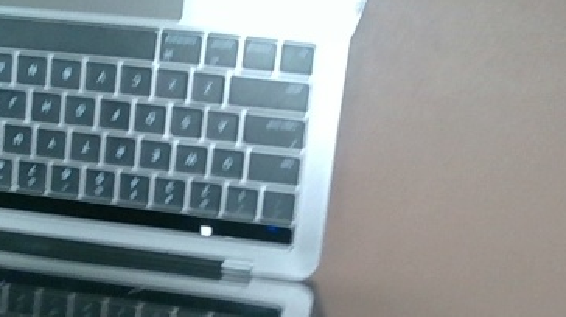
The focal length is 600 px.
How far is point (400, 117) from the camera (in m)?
0.30
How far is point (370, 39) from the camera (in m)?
0.30
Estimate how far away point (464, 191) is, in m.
0.30
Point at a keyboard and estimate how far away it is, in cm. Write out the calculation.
Position in the image: (143, 126)
Endpoints: (47, 212), (68, 22)
Size in pixels = √((68 − 47)² + (212 − 22)²) = 191 px
Actual size ≈ 10.0 cm
Distance = focal length × actual size / size in pixels = 600 × 10.0 / 191 = 31.4 cm
